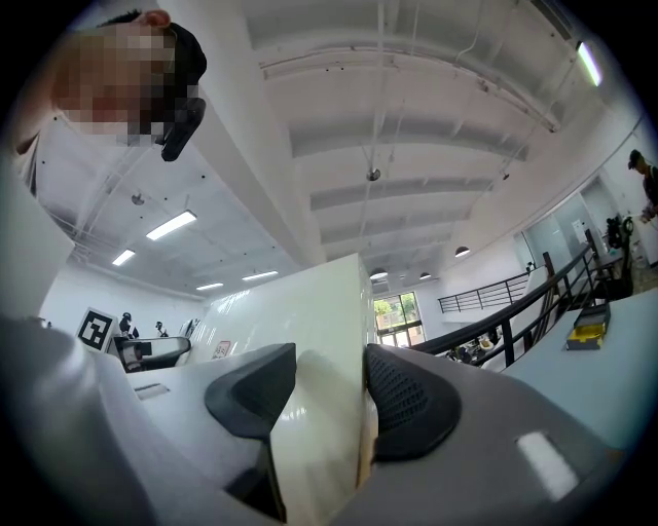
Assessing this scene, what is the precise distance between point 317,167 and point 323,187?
488mm

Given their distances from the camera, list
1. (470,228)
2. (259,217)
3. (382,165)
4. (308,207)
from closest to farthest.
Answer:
(259,217)
(382,165)
(308,207)
(470,228)

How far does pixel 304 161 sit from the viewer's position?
7.226ft

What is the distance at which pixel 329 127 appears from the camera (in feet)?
5.614

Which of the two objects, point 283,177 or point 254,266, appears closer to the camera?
point 283,177

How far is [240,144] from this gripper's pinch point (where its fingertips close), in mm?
1052

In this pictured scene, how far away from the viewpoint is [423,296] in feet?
20.862

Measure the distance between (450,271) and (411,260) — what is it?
1705 millimetres

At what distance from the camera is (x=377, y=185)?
2.961 metres

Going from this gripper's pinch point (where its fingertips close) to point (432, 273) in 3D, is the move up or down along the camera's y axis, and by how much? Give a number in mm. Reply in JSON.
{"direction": "down", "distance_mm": 278}

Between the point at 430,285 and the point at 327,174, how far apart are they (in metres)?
6.538

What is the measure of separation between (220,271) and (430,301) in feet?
28.546

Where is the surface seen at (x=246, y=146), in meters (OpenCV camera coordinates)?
(-0.502, -0.725, 0.737)

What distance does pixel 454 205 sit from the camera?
149.70 inches

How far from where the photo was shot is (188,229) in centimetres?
284.5

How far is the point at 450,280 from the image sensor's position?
17.970 ft

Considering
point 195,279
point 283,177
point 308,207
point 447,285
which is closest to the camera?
point 283,177

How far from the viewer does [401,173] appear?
2.713m

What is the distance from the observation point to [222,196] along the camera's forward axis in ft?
7.880

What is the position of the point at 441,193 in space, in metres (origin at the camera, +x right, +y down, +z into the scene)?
(2.778, -1.809, 3.180)

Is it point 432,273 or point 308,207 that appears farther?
point 432,273

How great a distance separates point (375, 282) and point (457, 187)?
14.498 feet

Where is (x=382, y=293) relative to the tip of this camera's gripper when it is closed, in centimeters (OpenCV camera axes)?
(235.4, 113.4, 650.2)

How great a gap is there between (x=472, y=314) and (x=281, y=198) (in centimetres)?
688.8

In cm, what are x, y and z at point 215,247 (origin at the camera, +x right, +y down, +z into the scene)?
(-321.6, -54.6, 381.1)

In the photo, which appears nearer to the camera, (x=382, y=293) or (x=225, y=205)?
(x=225, y=205)

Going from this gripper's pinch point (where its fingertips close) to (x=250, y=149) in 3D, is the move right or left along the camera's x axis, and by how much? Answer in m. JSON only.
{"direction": "left", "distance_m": 0.496}
